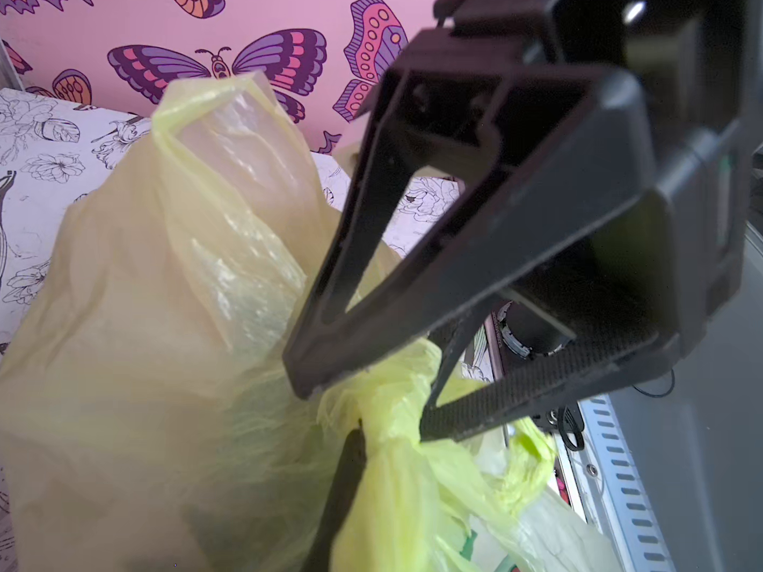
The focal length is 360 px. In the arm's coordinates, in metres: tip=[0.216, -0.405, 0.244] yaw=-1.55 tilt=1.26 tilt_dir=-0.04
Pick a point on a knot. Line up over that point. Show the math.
Knot: at (376, 426)
Where the gripper would land: (315, 568)
Offset right in the image ≈ -0.001 m
Offset up in the image ≈ 0.003 m
Image right, in the arm's axes = (cos(yaw), sin(yaw)) = (cos(-1.55), sin(-1.55)) = (0.021, -1.000)
Image up, in the arm's axes = (-sin(yaw), cos(yaw)) = (1.000, 0.021)
Move = offset right × image right + offset up × image up = -0.001 × (0.021, -1.000) + 0.003 × (1.000, 0.021) = (0.003, 0.001) m
Goal = tip + move = (0.216, -0.405) + (0.003, 0.001) = (0.219, -0.404) m
Length of the move = √(0.003² + 0.001²) = 0.003 m
Already lined up (within 0.02 m)? 0.003 < 0.02, so yes
